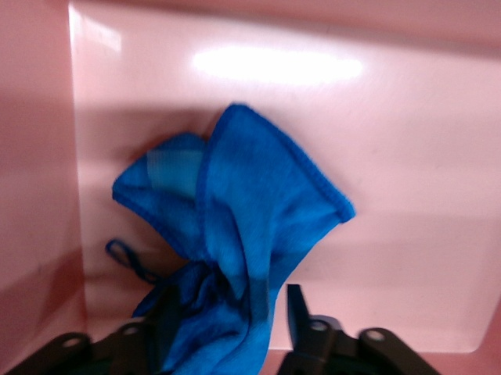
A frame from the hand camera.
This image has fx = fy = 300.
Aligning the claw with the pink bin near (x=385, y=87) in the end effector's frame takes 8.7 cm to the right and 11.6 cm up.
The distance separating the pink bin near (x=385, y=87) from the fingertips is 14.6 cm.
